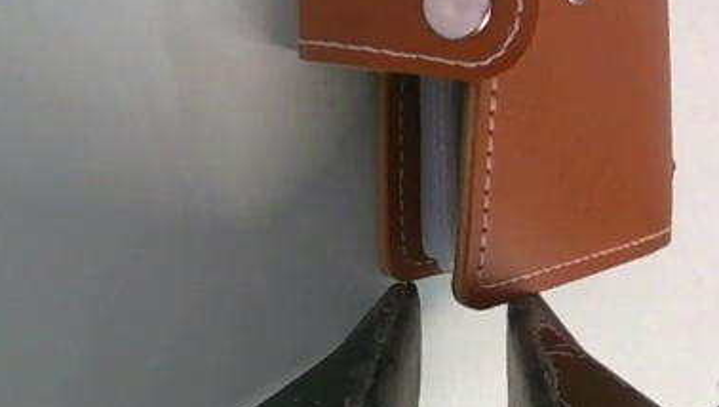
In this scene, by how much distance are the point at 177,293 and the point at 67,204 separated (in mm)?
21

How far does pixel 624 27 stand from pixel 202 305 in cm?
9.0

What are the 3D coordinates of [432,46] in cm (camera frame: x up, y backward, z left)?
(2.3, -11.8, -1.1)

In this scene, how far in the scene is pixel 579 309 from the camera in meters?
0.183

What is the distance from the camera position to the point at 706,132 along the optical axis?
0.206 metres

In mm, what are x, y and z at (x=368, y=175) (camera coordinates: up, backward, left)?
(5, -146, -2)

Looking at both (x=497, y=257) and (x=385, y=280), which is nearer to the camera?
(x=497, y=257)

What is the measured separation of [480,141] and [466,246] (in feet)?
0.054

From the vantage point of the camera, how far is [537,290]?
0.451ft

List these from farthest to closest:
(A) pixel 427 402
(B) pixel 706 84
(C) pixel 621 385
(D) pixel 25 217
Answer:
(B) pixel 706 84 > (A) pixel 427 402 > (D) pixel 25 217 > (C) pixel 621 385

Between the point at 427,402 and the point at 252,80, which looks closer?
the point at 252,80

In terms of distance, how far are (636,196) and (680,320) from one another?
70mm

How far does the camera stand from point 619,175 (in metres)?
0.150

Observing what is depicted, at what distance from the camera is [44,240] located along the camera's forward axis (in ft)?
0.384

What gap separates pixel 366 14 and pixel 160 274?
4.9cm

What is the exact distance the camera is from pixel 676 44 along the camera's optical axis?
0.195 metres

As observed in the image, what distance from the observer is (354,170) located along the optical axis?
14.5 cm

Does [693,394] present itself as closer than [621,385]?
No

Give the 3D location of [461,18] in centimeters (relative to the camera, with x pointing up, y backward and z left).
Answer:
(2.6, -11.5, -1.5)

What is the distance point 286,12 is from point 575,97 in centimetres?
5.0

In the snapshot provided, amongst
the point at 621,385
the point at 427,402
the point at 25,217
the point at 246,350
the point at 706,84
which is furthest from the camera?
the point at 706,84

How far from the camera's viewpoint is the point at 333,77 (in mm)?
140

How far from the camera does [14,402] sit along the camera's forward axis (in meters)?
0.117
